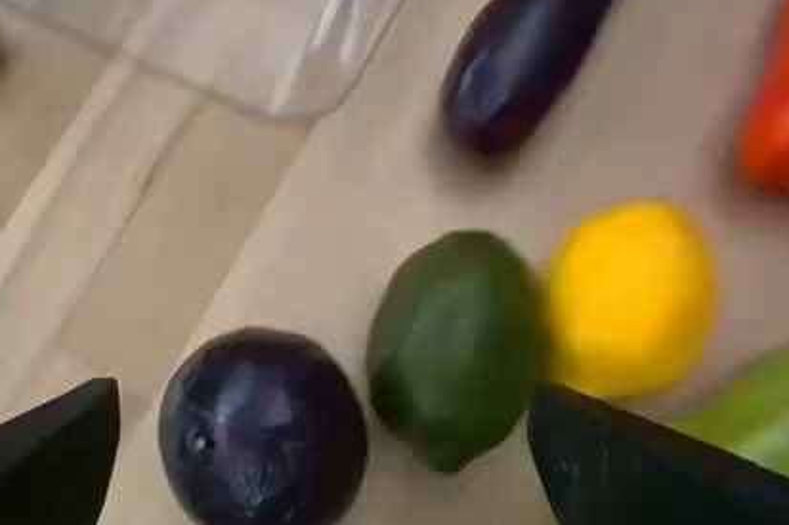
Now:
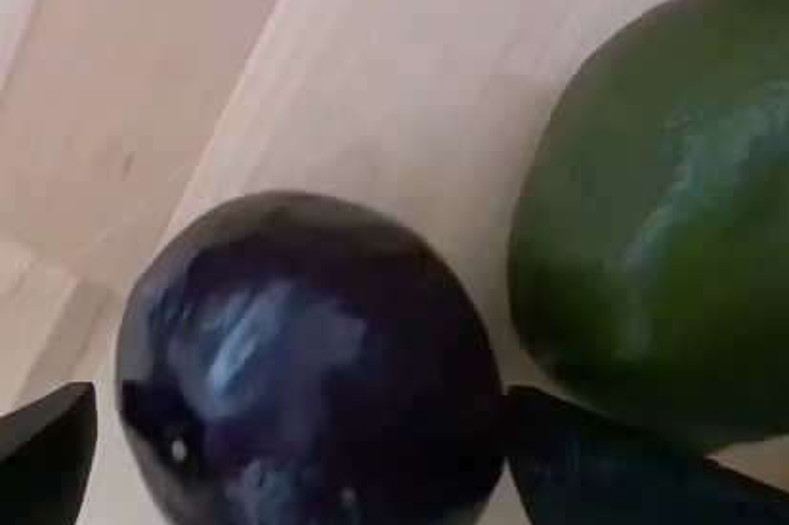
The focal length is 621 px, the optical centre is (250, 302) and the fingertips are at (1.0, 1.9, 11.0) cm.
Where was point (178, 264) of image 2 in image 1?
[196, 356]
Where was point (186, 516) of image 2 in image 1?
[198, 495]
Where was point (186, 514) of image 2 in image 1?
[198, 494]
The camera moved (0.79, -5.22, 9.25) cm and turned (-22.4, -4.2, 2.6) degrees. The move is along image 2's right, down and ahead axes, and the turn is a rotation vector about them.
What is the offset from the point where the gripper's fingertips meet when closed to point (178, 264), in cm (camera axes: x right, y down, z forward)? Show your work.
In image 1: (196, 356)
Lens distortion: small
Without the rotation = (196, 356) rotated by (22.4, 4.2, -2.6) degrees = (238, 109)
Disparity in y = 109 − 264 = -155 px
Pixels from centre = 109 − 302 = -193 px
Depth = (focal length × move down − pixels from centre × move ahead) ÷ disparity = (621 × (-5.22) − (-193) × 9.25) ÷ (-155) = (-3241.62 − (-1785.25)) ÷ (-155) = -1456.37 ÷ (-155) = 9.4 cm
Right of the camera = (x − centre x) × depth ÷ focal length = (178 − 250) × 9.4 ÷ 621 = -1.1 cm
Down from the camera = (y − centre y) × depth ÷ focal length = (264 − 302) × 9.4 ÷ 621 = -0.6 cm
From the fingertips = (right, down, depth) − fingertips = (-1.1, -0.6, 9.4) − (1.0, 1.9, 11.0) = (-2.1, -2.5, -1.6) cm
Between the fingers? no
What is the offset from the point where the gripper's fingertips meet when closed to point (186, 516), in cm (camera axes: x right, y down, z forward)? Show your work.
In image 1: (198, 495)
Lens distortion: small
Without the rotation = (198, 495) rotated by (22.4, 4.2, -2.6) degrees = (248, 247)
Disparity in y = 247 − 516 = -269 px
Pixels from centre = 247 − 302 = -55 px
Depth = (focal length × move down − pixels from centre × move ahead) ÷ disparity = (621 × (-5.22) − (-55) × 9.25) ÷ (-269) = (-3241.62 − (-508.75)) ÷ (-269) = -2732.87 ÷ (-269) = 10.2 cm
Right of the camera = (x − centre x) × depth ÷ focal length = (186 − 250) × 10.2 ÷ 621 = -1.1 cm
Down from the camera = (y − centre y) × depth ÷ focal length = (516 − 302) × 10.2 ÷ 621 = 3.5 cm
From the fingertips = (right, down, depth) − fingertips = (-1.1, 3.5, 10.2) − (1.0, 1.9, 11.0) = (-2.1, 1.6, -0.8) cm
Between the fingers? maybe
